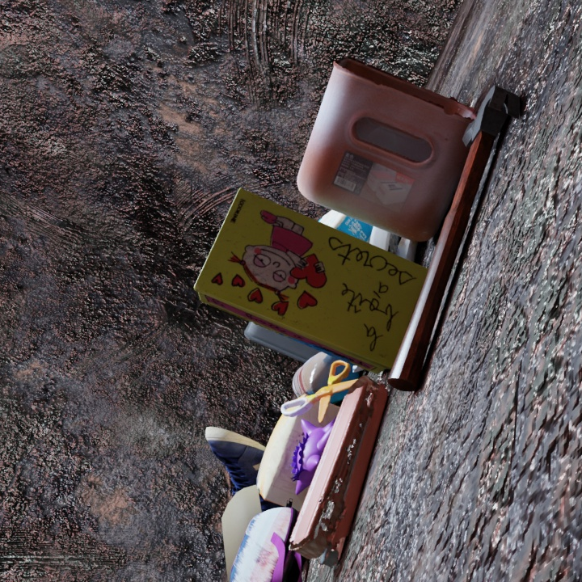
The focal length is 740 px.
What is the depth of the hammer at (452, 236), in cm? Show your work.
Edge pixels: (504, 90), (393, 386)
Actual size across the view ~ 27.9 cm
Size in pixels = sqrt((504 - 393)**2 + (386 - 90)**2) = 316 px
Distance from the camera = focal length * actual size / size in pixels = 740 * 27.9 / 316 = 65.3 cm
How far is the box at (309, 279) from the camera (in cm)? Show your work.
Edge pixels: (213, 242), (408, 324)
Actual size across the view ~ 22.8 cm
Size in pixels = sqrt((408 - 213)**2 + (324 - 242)**2) = 212 px
Distance from the camera = focal length * actual size / size in pixels = 740 * 22.8 / 212 = 79.6 cm
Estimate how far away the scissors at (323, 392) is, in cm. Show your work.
Edge pixels: (284, 416), (348, 362)
Actual size across the view ~ 10.4 cm
Size in pixels = sqrt((348 - 284)**2 + (416 - 362)**2) = 84 px
Distance from the camera = focal length * actual size / size in pixels = 740 * 10.4 / 84 = 91.6 cm
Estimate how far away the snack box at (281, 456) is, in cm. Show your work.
Edge pixels: (317, 403), (278, 505)
Actual size across the view ~ 15.4 cm
Size in pixels = sqrt((317 - 278)**2 + (505 - 403)**2) = 109 px
Distance from the camera = focal length * actual size / size in pixels = 740 * 15.4 / 109 = 104.6 cm
